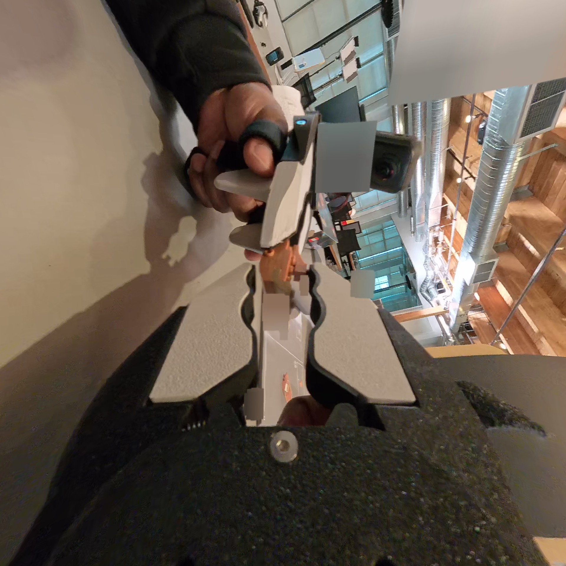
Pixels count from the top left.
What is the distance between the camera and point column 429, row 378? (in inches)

2.7 in

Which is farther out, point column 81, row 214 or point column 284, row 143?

Point column 284, row 143

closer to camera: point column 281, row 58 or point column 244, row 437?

Point column 244, row 437

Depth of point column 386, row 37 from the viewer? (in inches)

168.2 in

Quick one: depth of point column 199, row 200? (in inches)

9.3 in

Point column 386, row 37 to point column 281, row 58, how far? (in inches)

169.2 in

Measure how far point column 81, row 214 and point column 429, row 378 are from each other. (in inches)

6.8 in

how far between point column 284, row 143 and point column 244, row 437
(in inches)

6.6 in

